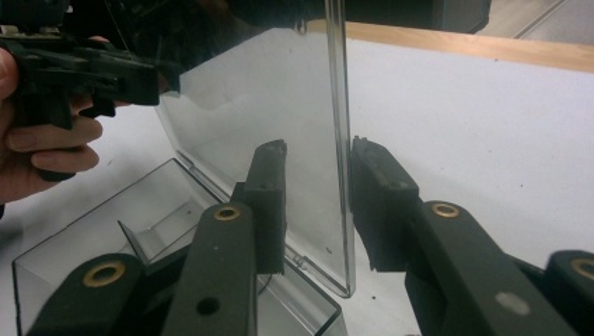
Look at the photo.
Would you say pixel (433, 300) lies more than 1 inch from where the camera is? Yes.
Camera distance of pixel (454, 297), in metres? 0.053 metres.
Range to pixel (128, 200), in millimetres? 229 millimetres.
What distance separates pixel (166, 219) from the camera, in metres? 0.254 metres.
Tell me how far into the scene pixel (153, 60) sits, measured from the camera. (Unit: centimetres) 20.1 centimetres.
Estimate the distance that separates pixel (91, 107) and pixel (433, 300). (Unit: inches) 11.0 inches.
